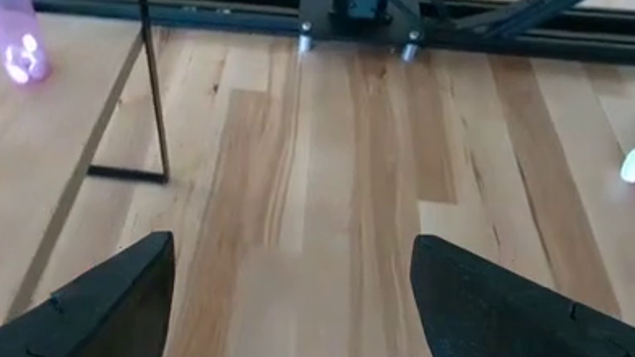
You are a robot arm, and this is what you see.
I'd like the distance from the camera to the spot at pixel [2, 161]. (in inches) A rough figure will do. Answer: 9
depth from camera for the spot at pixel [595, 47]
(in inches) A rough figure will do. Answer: 22
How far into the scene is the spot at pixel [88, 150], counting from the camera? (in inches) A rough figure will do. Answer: 10
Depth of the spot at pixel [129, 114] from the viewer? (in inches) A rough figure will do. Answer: 18
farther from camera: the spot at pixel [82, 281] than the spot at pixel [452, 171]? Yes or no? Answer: no
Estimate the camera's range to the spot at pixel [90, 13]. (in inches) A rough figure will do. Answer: 21
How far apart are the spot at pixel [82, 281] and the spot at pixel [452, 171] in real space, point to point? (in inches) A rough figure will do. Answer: 16
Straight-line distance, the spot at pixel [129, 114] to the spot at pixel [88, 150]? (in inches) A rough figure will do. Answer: 9
